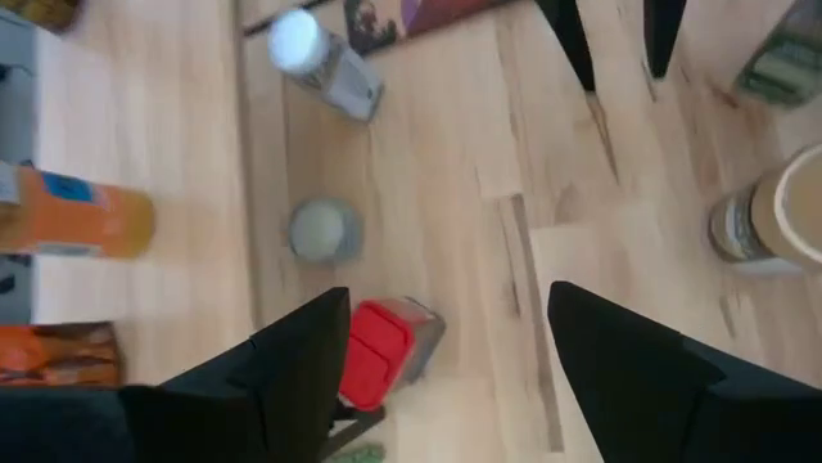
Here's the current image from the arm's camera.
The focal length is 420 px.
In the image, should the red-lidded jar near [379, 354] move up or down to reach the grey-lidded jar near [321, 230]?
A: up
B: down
A

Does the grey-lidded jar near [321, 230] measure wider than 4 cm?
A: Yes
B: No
A

